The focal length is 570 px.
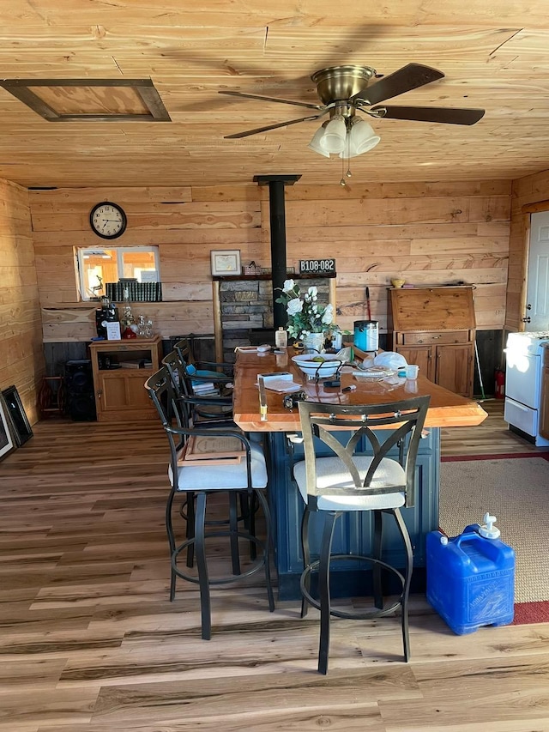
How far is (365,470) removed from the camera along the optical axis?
2.28 m

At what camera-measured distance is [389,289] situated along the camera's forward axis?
6520 millimetres

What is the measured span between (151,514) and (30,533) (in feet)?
2.42

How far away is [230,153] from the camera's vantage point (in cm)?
450

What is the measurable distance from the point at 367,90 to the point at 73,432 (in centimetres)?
455

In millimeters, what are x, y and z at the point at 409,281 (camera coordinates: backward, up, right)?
(-6648, 985, 1584)

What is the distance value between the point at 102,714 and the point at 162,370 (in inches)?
56.6

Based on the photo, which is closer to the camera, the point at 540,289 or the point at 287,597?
the point at 287,597

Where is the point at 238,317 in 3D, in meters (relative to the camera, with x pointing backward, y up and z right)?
(-6.37, 0.55, -0.40)

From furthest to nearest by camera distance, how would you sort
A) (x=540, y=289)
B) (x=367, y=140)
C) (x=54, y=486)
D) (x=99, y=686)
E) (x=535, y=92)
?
(x=540, y=289), (x=54, y=486), (x=535, y=92), (x=367, y=140), (x=99, y=686)

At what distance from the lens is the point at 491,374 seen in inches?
269

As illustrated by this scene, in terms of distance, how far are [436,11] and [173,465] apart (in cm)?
205

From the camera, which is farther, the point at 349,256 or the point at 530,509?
the point at 349,256

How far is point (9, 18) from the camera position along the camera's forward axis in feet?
6.60

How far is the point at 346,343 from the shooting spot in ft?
13.5

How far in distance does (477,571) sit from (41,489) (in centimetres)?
320

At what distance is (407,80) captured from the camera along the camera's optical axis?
2.08 meters

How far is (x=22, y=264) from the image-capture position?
596cm

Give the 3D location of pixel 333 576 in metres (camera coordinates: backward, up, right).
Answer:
(-2.70, -1.00, 0.28)

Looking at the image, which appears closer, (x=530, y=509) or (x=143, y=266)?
(x=530, y=509)

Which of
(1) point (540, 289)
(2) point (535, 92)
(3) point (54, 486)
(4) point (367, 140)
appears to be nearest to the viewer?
(4) point (367, 140)

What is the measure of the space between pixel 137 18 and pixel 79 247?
4727mm

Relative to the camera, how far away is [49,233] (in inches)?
248
